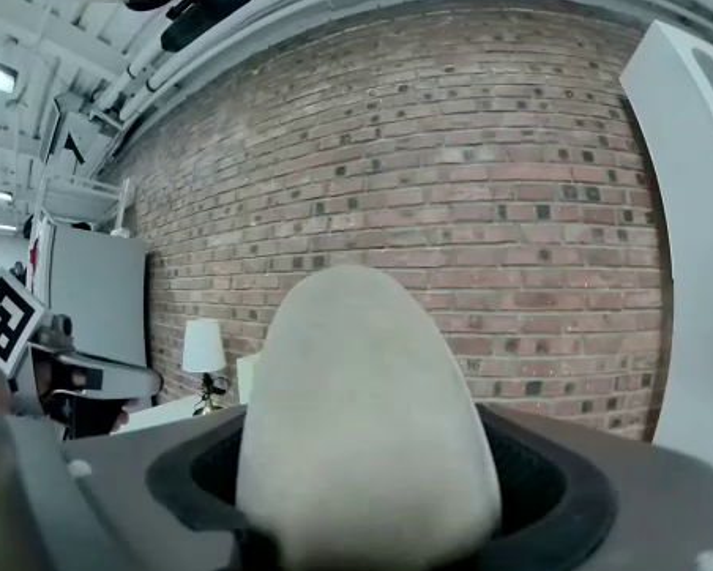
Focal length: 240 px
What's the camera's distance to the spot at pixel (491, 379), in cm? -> From the lens, the spot at pixel (491, 379) is about 55.2 cm away.
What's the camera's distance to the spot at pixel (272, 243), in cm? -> From the lens, the spot at pixel (272, 243) is about 81.3 cm away.
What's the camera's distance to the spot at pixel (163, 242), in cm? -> From the lens, the spot at pixel (163, 242) is about 110.4 cm away.
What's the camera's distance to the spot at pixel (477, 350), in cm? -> From the lens, the spot at pixel (477, 350) is about 56.9 cm away.
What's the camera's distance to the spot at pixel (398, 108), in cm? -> From the lens, the spot at pixel (398, 108) is about 67.1 cm away.
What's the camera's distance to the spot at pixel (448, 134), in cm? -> From the lens, the spot at pixel (448, 134) is about 61.3 cm away.
